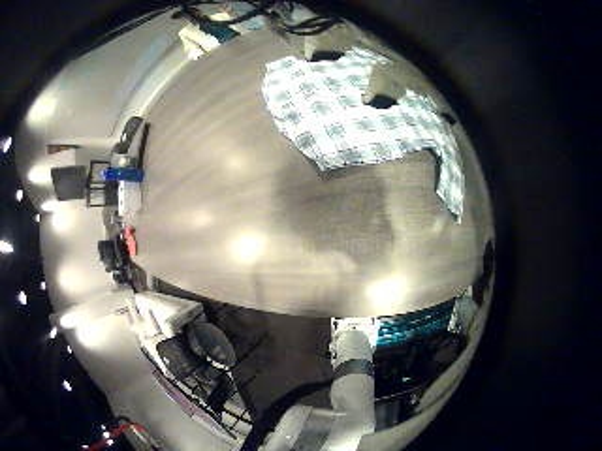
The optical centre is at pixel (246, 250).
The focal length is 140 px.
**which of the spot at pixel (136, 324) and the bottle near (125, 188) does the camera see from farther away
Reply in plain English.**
The spot at pixel (136, 324) is the farther one.

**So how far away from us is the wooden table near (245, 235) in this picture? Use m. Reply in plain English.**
I'd say 0.326 m.

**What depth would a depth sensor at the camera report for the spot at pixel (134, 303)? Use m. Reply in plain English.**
Roughly 2.299 m from the viewpoint.

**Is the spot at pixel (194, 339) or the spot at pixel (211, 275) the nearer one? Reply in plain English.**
The spot at pixel (211, 275) is the nearer one.

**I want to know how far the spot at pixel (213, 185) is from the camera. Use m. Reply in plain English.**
0.353 m, roughly.

